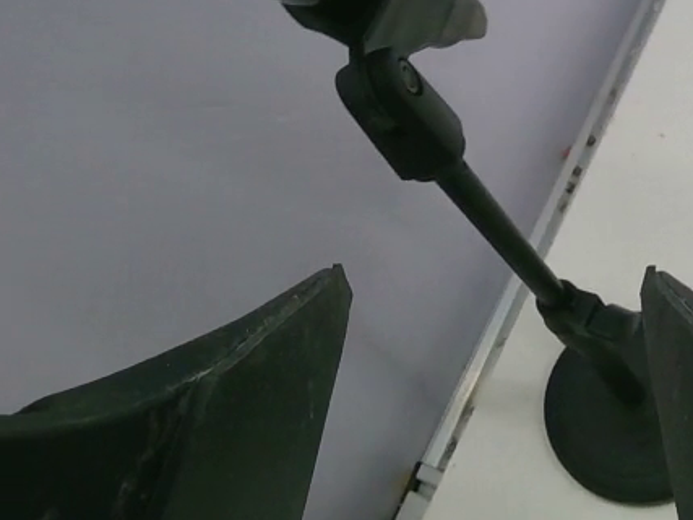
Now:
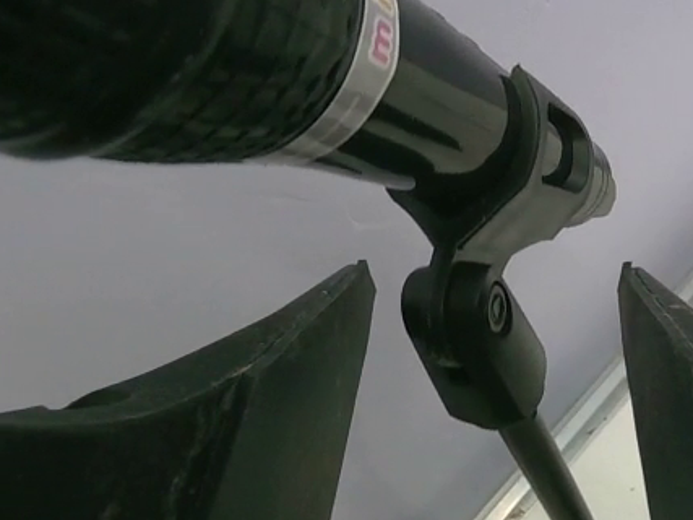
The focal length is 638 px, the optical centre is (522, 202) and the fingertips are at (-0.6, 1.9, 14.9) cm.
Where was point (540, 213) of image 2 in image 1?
[420, 11]
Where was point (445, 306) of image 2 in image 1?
[370, 82]
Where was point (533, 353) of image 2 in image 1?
[452, 116]
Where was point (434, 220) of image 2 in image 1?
[340, 28]
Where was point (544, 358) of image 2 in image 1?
[463, 123]
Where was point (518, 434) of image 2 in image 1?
[453, 183]
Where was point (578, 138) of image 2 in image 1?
out of view
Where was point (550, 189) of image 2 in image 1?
out of view
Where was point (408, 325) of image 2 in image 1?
[347, 104]
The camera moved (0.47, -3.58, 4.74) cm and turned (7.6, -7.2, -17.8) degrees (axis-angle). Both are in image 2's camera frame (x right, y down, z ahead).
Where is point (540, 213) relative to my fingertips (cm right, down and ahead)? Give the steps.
Match in image 1: (420, 11)
Lens distortion: small
Corrected for the turn = (420, 11) rotated by (-7.6, 7.2, 17.8) degrees = (550, 91)
Shift in y = 91 - 213 = -122 px
Pixels from centre = 91 - 202 = -111 px
Depth = (focal length * move down - pixels from centre * move ahead) / shift = (638 * (-3.58) - (-111) * 4.74) / (-122) = (-2284.04 - (-526.14)) / (-122) = -1757.9 / (-122) = 14.4 cm
Right of the camera = (x - centre x) * depth / focal length = (540 - 522) * 14.4 / 638 = 0.4 cm
Down from the camera = (y - centre y) * depth / focal length = (213 - 202) * 14.4 / 638 = 0.2 cm
From the fingertips = (right, down, depth) - fingertips = (0.4, 0.2, 14.4) - (-0.6, 1.9, 14.9) = (1.0, -1.7, -0.5) cm
Between the fingers? maybe
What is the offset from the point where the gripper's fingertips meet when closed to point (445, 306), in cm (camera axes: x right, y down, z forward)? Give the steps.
Match in image 1: (370, 82)
Lens distortion: small
Corrected for the turn = (370, 82) rotated by (-7.6, 7.2, 17.8) degrees = (483, 141)
Shift in y = 141 - 306 = -165 px
Pixels from centre = 141 - 202 = -61 px
Depth = (focal length * move down - pixels from centre * move ahead) / shift = (638 * (-3.58) - (-61) * 4.74) / (-165) = (-2284.04 - (-289.14)) / (-165) = -1994.9 / (-165) = 12.1 cm
Right of the camera = (x - centre x) * depth / focal length = (445 - 522) * 12.1 / 638 = -1.5 cm
Down from the camera = (y - centre y) * depth / focal length = (306 - 202) * 12.1 / 638 = 2.0 cm
From the fingertips = (right, down, depth) - fingertips = (-1.5, 2.0, 12.1) - (-0.6, 1.9, 14.9) = (-0.9, 0.1, -2.8) cm
Between the fingers? no
